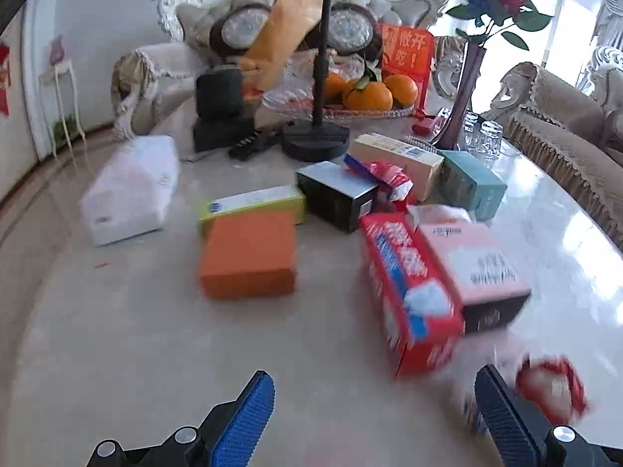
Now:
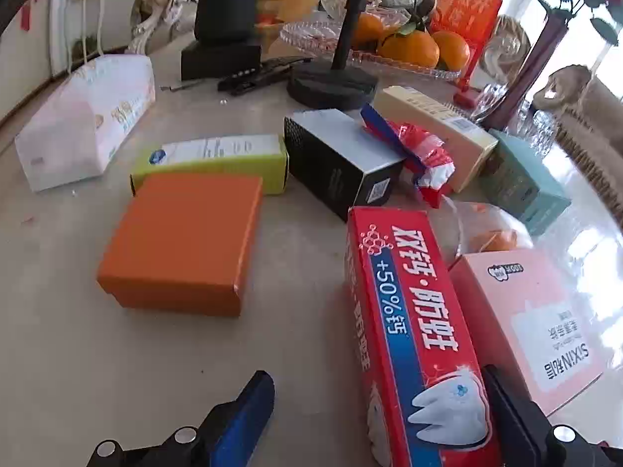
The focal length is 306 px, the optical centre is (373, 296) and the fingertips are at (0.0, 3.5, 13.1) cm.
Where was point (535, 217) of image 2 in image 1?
[481, 204]
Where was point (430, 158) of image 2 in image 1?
[394, 181]
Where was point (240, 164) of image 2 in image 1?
[276, 204]
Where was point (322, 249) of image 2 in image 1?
[339, 252]
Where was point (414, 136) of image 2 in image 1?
[381, 168]
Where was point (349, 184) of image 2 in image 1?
[346, 207]
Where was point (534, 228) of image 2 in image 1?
[484, 213]
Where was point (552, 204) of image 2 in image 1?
[490, 191]
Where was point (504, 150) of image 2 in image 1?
[449, 163]
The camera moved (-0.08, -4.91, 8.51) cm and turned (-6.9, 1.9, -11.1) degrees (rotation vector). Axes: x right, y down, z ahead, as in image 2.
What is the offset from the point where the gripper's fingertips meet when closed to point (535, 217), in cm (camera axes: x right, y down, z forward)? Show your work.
Match in image 1: (481, 204)
Lens distortion: too large to triangulate
Estimated depth: about 20.6 cm
Right of the camera: about 12.5 cm
Down from the camera: about -6.1 cm
From the fingertips = (right, down, depth) - fingertips = (12.5, -6.1, 20.6) - (0.0, 3.5, 13.1) = (12.5, -9.6, 7.5) cm
If I closed now, would that point be between the fingertips? no
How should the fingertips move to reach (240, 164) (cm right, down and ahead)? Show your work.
Match in image 1: (276, 204)
Lens distortion: too large to triangulate
Estimated depth: about 14.6 cm
Right of the camera: about -7.3 cm
Down from the camera: about -7.3 cm
From the fingertips = (right, down, depth) - fingertips = (-7.3, -7.3, 14.6) - (0.0, 3.5, 13.1) = (-7.3, -10.8, 1.5) cm
If I closed now, would that point be between the fingertips? no
